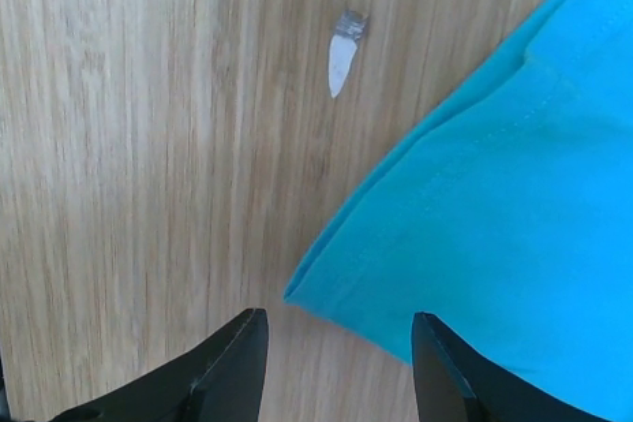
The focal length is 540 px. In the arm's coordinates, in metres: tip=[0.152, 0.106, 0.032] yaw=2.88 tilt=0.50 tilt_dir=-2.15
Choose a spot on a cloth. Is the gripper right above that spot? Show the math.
Cloth: pixel (581, 211)
Going straight down, the gripper lands at: (325, 290)
Offset right in the image ≈ 0.084 m
Offset up in the image ≈ 0.022 m
Image right, in the arm's axes = (cos(yaw), sin(yaw)) = (cos(2.88), sin(2.88)) = (-0.966, 0.259)
Image up, in the arm's axes = (-sin(yaw), cos(yaw)) = (-0.259, -0.966)
Move = offset right * image right + offset up * image up = 0.084 * (-0.966, 0.259) + 0.022 * (-0.259, -0.966) = (-0.087, 0.001) m
Target = tip + move = (0.152, 0.106) + (-0.087, 0.001) = (0.065, 0.107) m
Distance to move = sqrt((-0.087)^2 + 0.001^2) = 0.087 m
Lined up (within 0.02 m)? 0.087 >= 0.02, so no
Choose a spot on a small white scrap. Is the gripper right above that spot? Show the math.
Small white scrap: pixel (351, 23)
Going straight down, the gripper lands at: (325, 290)
Offset right in the image ≈ 0.007 m
Offset up in the image ≈ 0.077 m
Image right, in the arm's axes = (cos(yaw), sin(yaw)) = (cos(2.88), sin(2.88)) = (-0.966, 0.259)
Image up, in the arm's axes = (-sin(yaw), cos(yaw)) = (-0.259, -0.966)
Move = offset right * image right + offset up * image up = 0.007 * (-0.966, 0.259) + 0.077 * (-0.259, -0.966) = (-0.027, -0.073) m
Target = tip + move = (0.152, 0.106) + (-0.027, -0.073) = (0.125, 0.033) m
Distance to move = sqrt((-0.027)^2 + (-0.073)^2) = 0.078 m
Lined up (within 0.02 m)? 0.078 >= 0.02, so no
